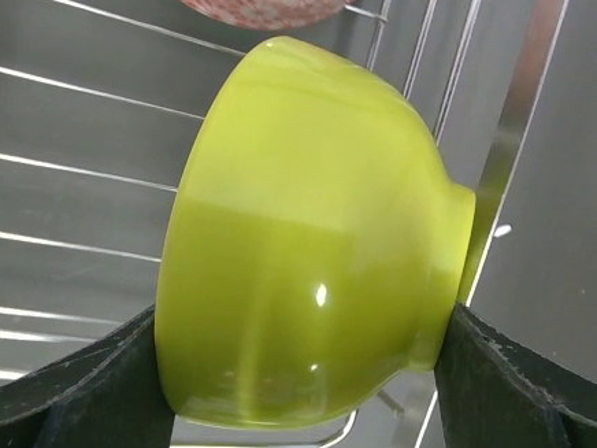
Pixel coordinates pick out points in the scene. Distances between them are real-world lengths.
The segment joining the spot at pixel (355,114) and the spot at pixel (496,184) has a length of 6.5 centimetres.
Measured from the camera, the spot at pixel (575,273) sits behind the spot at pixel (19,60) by 10.4 centimetres.
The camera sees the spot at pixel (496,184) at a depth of 16.2 centimetres.
